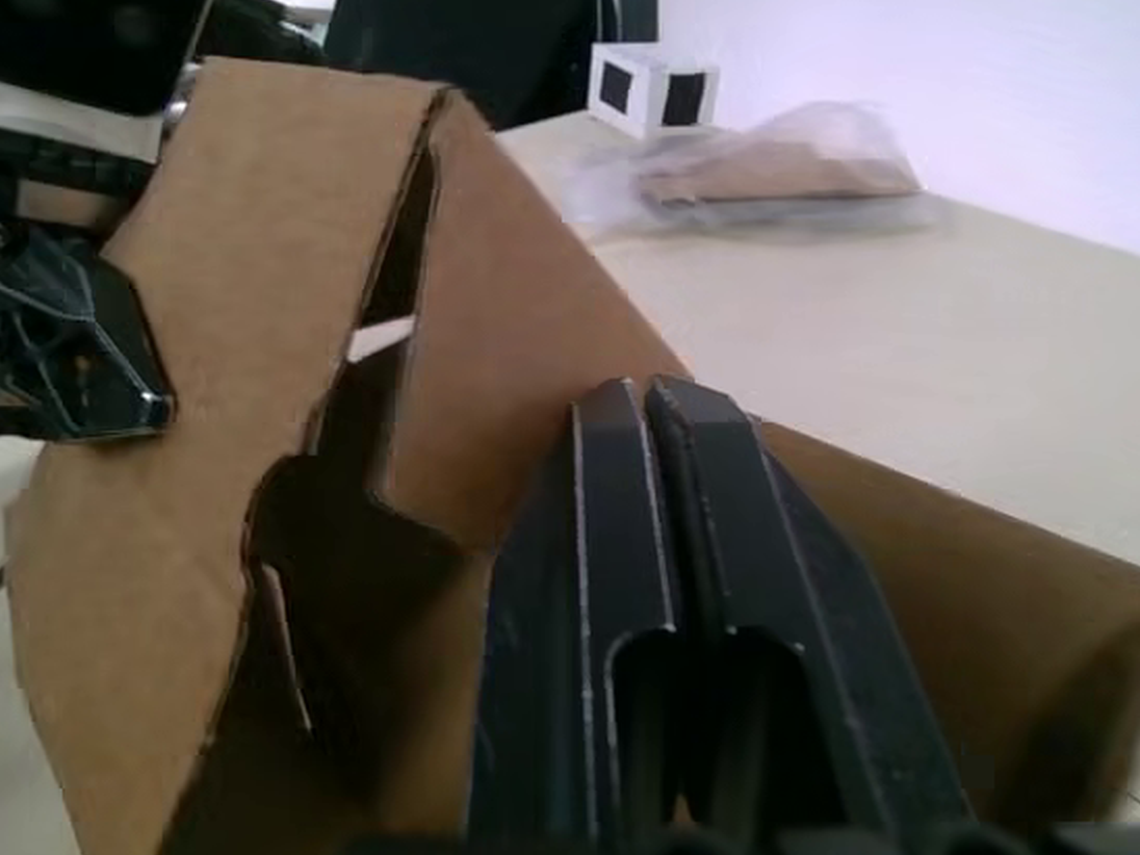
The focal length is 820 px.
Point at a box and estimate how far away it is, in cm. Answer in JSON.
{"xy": [652, 92], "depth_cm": 78.1}
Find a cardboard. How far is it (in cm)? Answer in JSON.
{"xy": [250, 591], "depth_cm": 8.8}
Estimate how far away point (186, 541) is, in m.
0.099
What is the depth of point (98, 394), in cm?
11.8
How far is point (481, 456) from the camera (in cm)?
9.5
